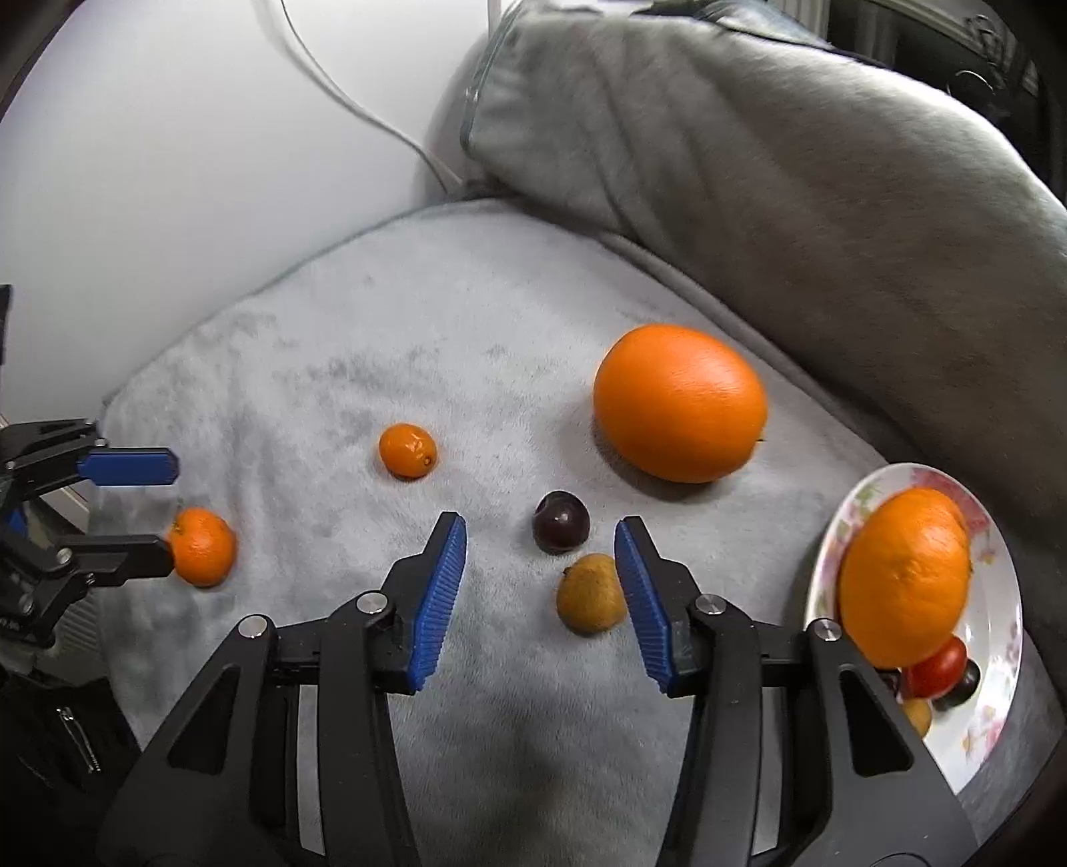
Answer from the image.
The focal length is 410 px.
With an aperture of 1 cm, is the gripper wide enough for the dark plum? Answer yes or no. No
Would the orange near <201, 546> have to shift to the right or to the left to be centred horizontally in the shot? right
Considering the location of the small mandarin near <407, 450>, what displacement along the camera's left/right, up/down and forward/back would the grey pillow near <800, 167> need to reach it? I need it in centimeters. left 18.9 / down 14.0 / forward 3.0
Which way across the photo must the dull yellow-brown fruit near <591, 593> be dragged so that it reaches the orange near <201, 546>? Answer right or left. left
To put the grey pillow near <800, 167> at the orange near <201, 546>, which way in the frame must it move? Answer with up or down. down
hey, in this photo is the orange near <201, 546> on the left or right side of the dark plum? left
